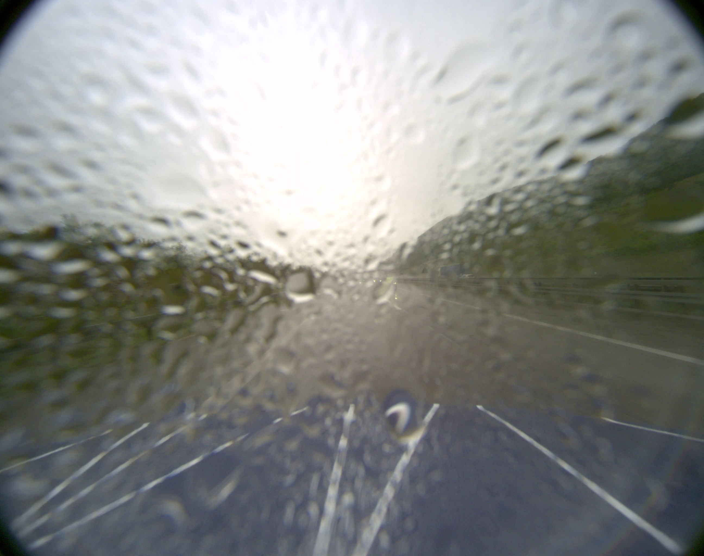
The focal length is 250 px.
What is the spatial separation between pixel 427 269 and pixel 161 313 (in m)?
35.9

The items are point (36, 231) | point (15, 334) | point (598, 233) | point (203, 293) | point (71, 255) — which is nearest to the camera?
point (15, 334)

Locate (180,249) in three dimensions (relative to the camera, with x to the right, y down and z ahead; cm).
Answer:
(-1296, -237, 1849)

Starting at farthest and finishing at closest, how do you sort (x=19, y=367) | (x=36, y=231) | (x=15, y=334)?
1. (x=36, y=231)
2. (x=15, y=334)
3. (x=19, y=367)

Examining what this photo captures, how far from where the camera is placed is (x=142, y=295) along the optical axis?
12.2 meters

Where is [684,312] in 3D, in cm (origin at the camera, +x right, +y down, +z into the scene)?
(1096, 106, 818)

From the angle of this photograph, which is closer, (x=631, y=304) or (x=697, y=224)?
(x=631, y=304)

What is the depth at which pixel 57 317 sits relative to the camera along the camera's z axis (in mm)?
8111

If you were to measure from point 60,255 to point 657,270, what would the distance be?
50.1 meters

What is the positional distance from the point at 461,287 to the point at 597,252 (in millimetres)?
29905

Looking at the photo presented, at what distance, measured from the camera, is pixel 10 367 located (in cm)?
383

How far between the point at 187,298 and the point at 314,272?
5623cm

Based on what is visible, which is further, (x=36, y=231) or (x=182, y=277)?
(x=182, y=277)

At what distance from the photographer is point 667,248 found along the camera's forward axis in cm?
3034

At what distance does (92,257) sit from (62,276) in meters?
3.20

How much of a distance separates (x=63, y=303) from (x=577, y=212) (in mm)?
90137

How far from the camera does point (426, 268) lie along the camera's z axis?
4028 centimetres

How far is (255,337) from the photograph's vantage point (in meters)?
7.36

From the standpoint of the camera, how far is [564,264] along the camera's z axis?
42.6m

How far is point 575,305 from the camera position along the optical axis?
1180 centimetres

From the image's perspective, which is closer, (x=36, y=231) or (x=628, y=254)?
(x=36, y=231)

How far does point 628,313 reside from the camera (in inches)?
372

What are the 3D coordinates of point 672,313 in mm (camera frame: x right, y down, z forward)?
(10734, 1121, 8327)
